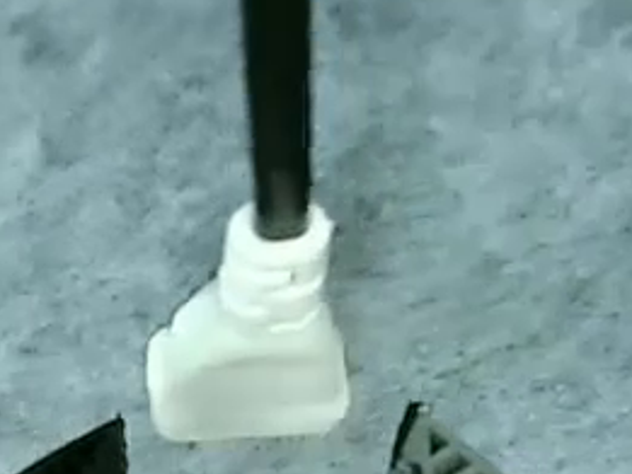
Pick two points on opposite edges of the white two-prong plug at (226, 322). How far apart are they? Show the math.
Physical size ≈ 2.0 cm
Edge pixels: (167, 326), (334, 316)
Apparent size = √((334 - 167)² + (326 - 316)²) = 167 px
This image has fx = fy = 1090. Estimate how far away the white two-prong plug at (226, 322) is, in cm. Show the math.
Depth = focal length · physical size / apparent size = 1090 · 2.0 / 167 = 13.1 cm
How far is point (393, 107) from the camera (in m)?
0.111
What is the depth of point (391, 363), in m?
0.147
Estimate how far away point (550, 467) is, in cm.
17.5
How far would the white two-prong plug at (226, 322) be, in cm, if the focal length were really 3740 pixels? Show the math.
Depth = focal length · physical size / apparent size = 3740 · 2.0 / 167 = 44.8 cm
